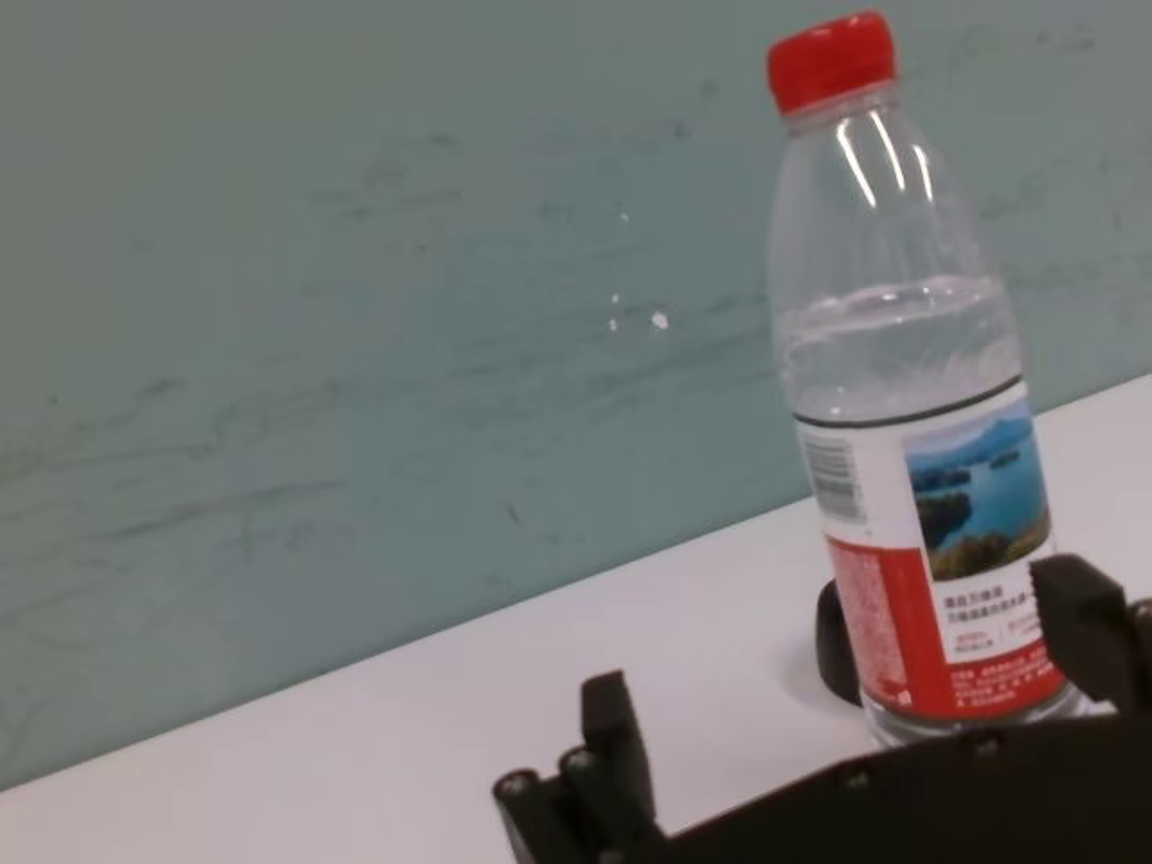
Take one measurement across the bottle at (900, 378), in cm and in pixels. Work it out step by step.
True size: about 6.1 cm
Edges: (790, 403), (1020, 352)
Size in pixels = sqrt((1020 - 790)^2 + (403 - 352)^2) = 236 px
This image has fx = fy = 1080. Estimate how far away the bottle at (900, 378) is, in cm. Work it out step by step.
Distance = focal length * true size / size in pixels = 1080 * 6.1 / 236 = 27.9 cm
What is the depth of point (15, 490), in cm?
49.8
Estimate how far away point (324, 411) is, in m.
0.53
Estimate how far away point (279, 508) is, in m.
0.54
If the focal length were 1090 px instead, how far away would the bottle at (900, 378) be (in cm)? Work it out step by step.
Distance = focal length * true size / size in pixels = 1090 * 6.1 / 236 = 28.2 cm
